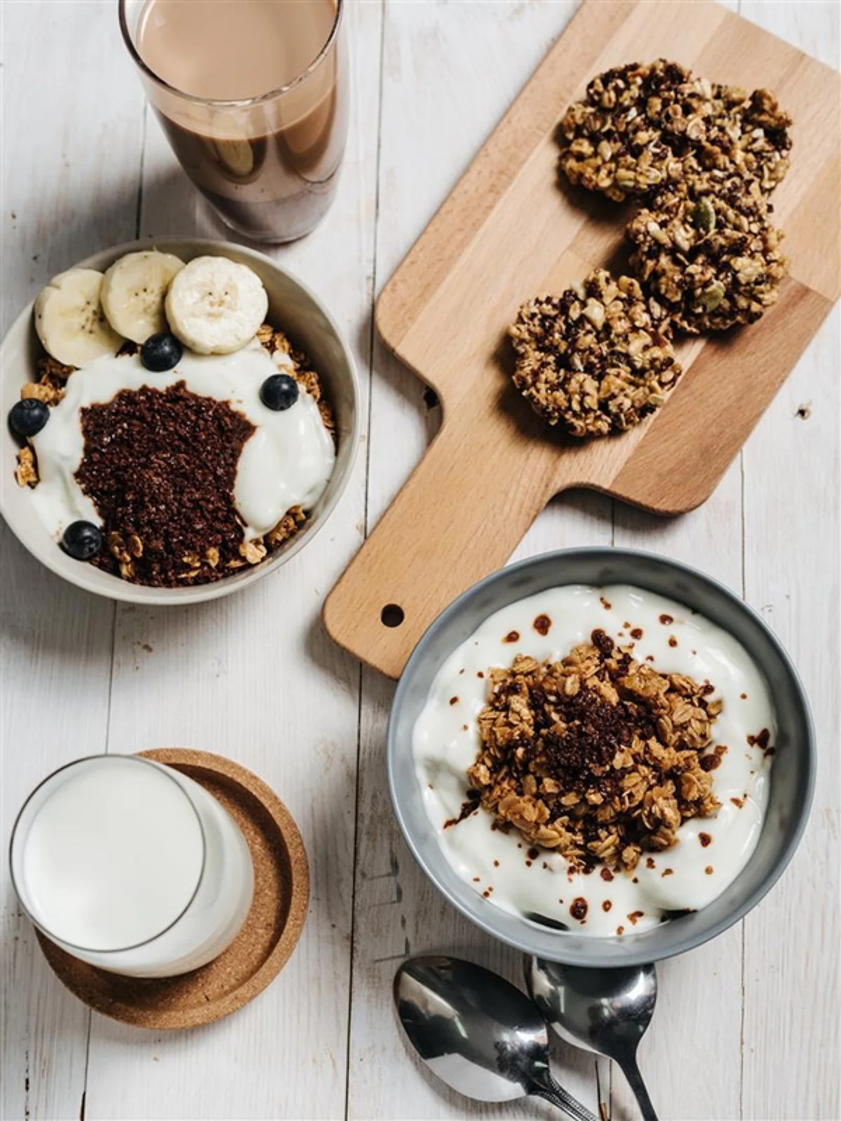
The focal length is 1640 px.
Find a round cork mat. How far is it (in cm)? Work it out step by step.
Position in the image: (251, 939)
Edges: (147, 1026), (279, 799)
Span in pixels = sqrt((279 - 147)**2 + (1026 - 799)**2) = 263 px
Physical span ~ 9.4 cm
Depth = focal length * physical span / span in pixels = 1640 * 9.4 / 263 = 58.6 cm
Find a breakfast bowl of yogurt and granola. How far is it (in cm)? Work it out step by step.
Position in the image: (599, 758)
Edges: (397, 691), (805, 821)
Span in pixels = sqrt((805 - 397)**2 + (821 - 691)**2) = 428 px
Physical span ~ 14.3 cm
Depth = focal length * physical span / span in pixels = 1640 * 14.3 / 428 = 54.8 cm
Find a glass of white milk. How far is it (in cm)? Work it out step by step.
Position in the image: (132, 865)
Edges: (20, 812), (241, 924)
Span in pixels = sqrt((241 - 20)**2 + (924 - 812)**2) = 248 px
Physical span ~ 8.0 cm
Depth = focal length * physical span / span in pixels = 1640 * 8.0 / 248 = 52.9 cm
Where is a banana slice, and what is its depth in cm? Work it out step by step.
Position in the image: (216, 304)
Edges: (167, 314), (267, 296)
Span in pixels = sqrt((267 - 167)**2 + (314 - 296)**2) = 102 px
Physical span ~ 3.6 cm
Depth = focal length * physical span / span in pixels = 1640 * 3.6 / 102 = 57.9 cm
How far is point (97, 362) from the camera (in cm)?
58.8
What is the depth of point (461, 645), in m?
0.567
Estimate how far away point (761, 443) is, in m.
0.621
